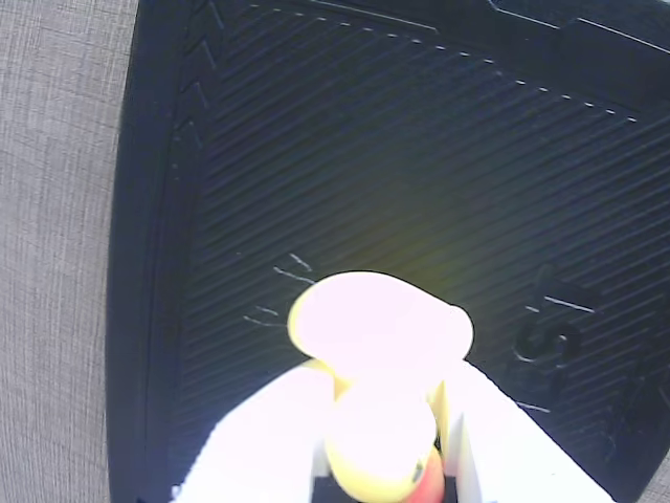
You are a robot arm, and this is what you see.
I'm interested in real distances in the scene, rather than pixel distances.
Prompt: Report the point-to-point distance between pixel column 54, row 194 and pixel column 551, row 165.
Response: ~11.6 centimeters.

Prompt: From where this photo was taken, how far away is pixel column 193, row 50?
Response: ~10.5 centimeters.

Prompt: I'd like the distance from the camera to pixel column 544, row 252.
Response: ~11.1 centimeters.

